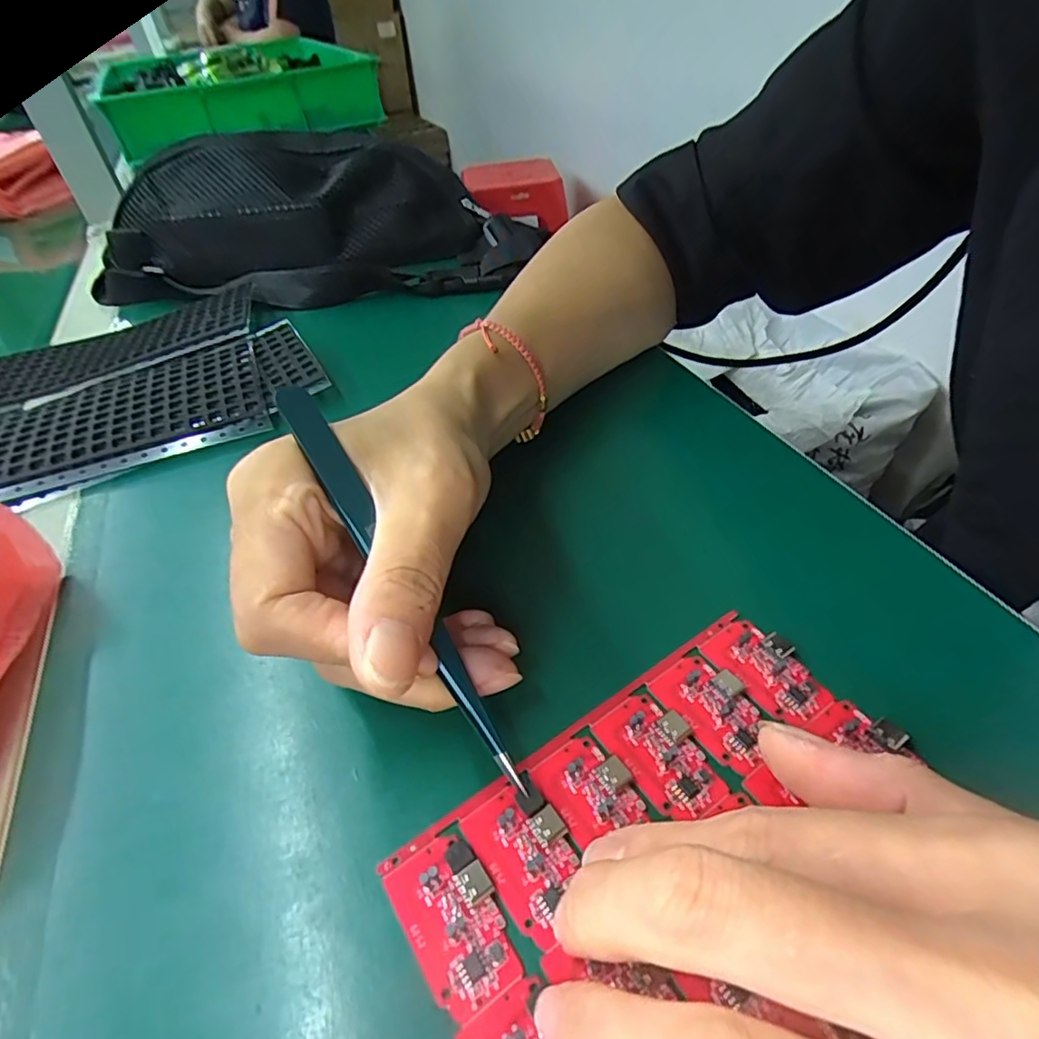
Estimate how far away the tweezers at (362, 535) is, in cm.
16.2
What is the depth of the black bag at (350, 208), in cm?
43.3
